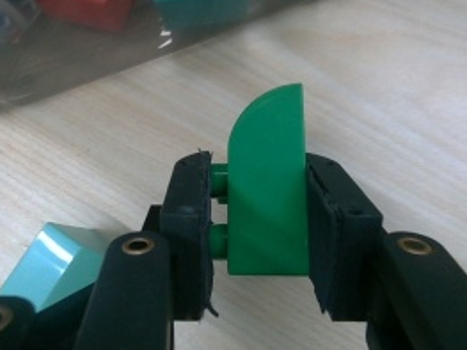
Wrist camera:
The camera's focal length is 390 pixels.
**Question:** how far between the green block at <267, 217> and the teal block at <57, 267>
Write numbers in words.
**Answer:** Six centimetres

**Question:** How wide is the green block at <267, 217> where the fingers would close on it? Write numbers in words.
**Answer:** Two centimetres

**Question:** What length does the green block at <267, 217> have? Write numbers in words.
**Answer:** Four centimetres

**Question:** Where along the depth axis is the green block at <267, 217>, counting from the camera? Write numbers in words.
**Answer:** Nine centimetres

